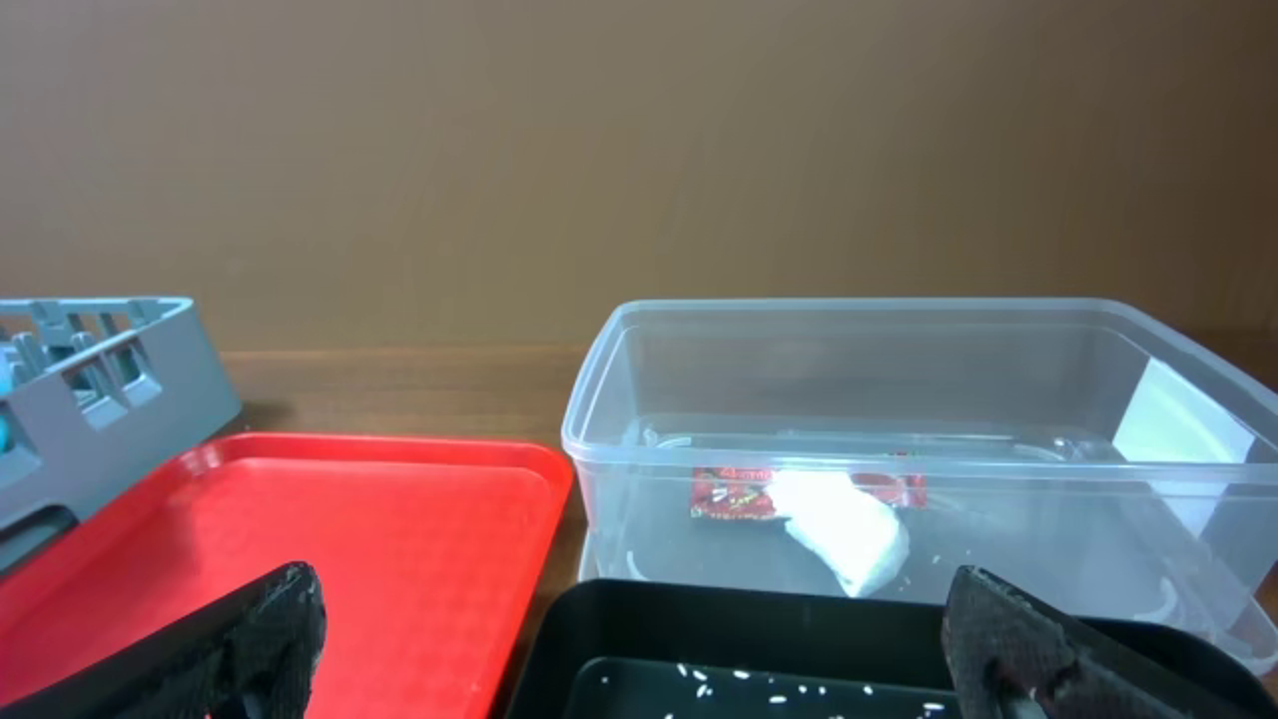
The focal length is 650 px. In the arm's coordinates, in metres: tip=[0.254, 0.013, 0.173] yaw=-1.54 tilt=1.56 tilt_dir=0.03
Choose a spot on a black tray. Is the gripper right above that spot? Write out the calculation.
Black tray: at (791, 638)
Going straight down, the gripper lands: below the picture
Gap right in the picture ≈ 0.061 m
Gap up in the picture ≈ 0.134 m
Picture right, in the arm's axes = (cos(yaw), sin(yaw)) = (cos(-1.54), sin(-1.54)) = (0.031, -1.000)
Picture up, in the arm's axes = (-sin(yaw), cos(yaw)) = (1.000, 0.031)
Move = gap right · picture right + gap up · picture up = 0.061 · (0.031, -1.000) + 0.134 · (1.000, 0.031) = (0.136, -0.057) m
Target = tip + move = (0.254, 0.013) + (0.136, -0.057) = (0.390, -0.044) m
Distance to move = √(0.136² + (-0.057)²) = 0.147 m
Lined up (within 0.02 m)? 0.147 ≥ 0.02, so no
